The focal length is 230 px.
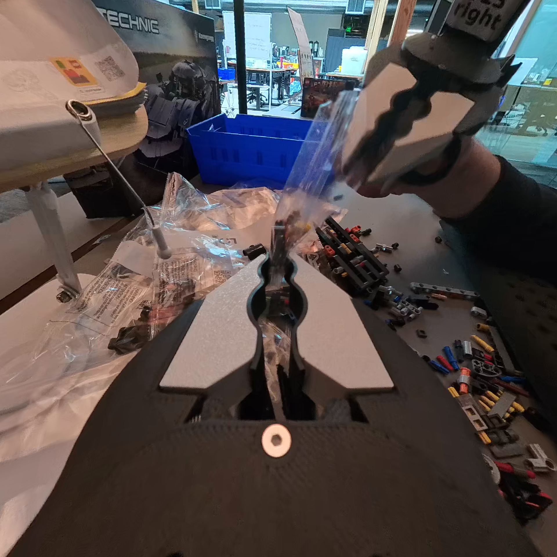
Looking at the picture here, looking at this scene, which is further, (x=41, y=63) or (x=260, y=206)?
(x=260, y=206)

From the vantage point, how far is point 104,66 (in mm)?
153

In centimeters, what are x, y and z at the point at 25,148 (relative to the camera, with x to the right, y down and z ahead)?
(-12.3, -6.3, 11.4)

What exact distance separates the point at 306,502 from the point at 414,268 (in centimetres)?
34.6

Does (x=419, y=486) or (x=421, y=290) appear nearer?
(x=419, y=486)

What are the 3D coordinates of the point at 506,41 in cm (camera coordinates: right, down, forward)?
(286.4, -298.4, 294.1)

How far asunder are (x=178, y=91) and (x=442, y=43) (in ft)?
1.42

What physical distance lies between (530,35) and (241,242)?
5193 millimetres

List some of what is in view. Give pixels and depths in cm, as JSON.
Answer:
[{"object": "blue bin", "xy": [250, 150], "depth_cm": 44.0}, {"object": "stand", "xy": [49, 149], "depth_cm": 12.4}]

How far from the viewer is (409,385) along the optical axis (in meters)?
0.06

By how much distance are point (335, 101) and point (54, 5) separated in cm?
18.5

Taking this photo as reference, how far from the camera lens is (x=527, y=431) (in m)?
0.18

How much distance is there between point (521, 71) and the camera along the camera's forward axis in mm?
3191

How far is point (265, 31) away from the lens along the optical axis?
4.12 metres

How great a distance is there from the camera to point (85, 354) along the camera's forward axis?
0.20m

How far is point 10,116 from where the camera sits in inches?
4.14

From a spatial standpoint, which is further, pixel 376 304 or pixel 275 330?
pixel 376 304

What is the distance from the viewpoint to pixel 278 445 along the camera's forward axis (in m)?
0.05
